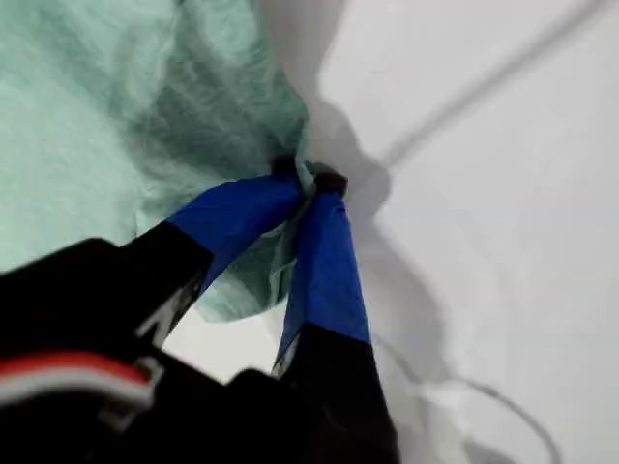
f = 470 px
**Work out how far the surface at (475, 338) is from the camera's viewpoint. In cm, please. Roughly is fine.**
20

**What's the straight distance from the surface at (573, 218) over to the surface at (393, 188)? In cm, please. Roughly is fine.**
6

**depth from camera for the surface at (389, 323)
In cm, please. Roughly is fine.**
21

